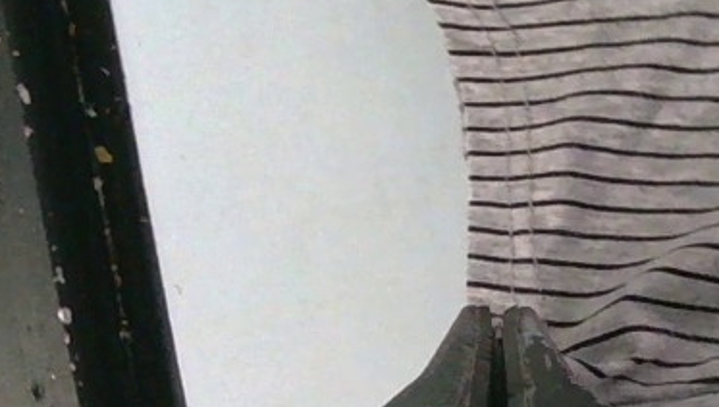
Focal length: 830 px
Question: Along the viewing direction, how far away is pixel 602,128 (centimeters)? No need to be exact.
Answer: 18 centimeters

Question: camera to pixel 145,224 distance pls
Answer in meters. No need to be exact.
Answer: 0.26 meters

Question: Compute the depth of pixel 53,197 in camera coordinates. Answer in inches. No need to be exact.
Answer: 11 inches

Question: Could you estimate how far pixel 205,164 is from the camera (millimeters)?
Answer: 243 millimeters

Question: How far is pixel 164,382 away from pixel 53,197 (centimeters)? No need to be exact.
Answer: 6 centimeters

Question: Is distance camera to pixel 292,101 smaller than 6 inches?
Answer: no

